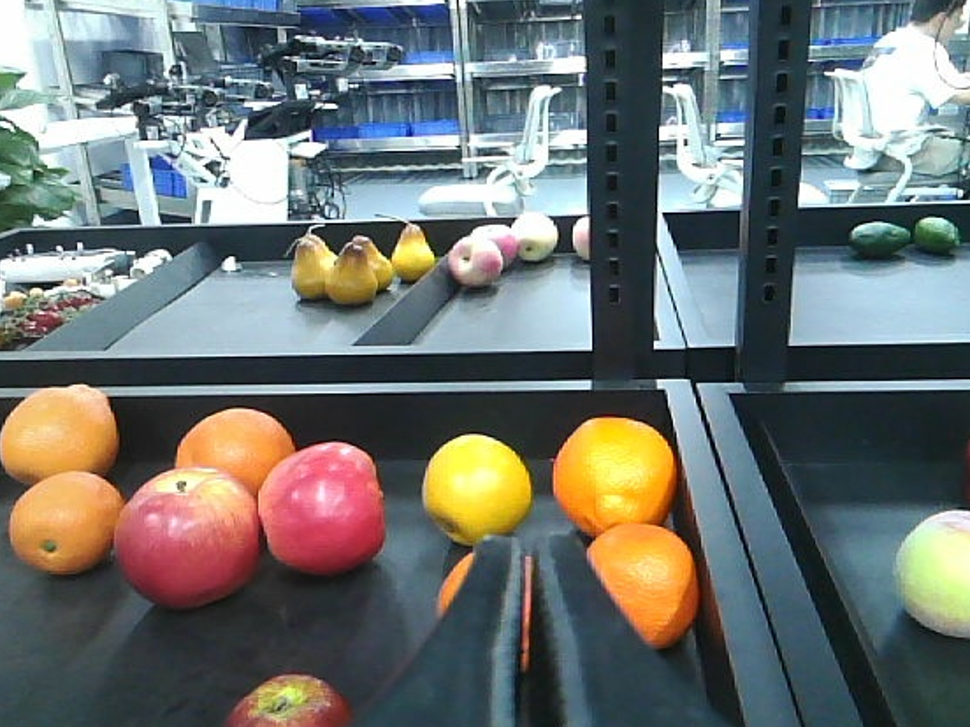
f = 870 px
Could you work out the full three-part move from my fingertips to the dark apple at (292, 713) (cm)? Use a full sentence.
In the tool frame, the dark apple at (292, 713) is offset from the fingertips by 10 cm to the left, 21 cm down and 22 cm forward.
